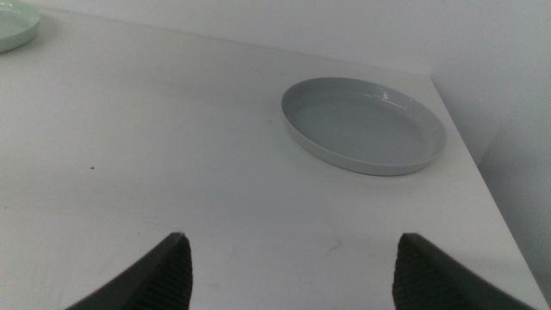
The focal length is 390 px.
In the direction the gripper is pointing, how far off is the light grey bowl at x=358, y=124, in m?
0.338
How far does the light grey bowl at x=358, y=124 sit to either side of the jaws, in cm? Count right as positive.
+9.0
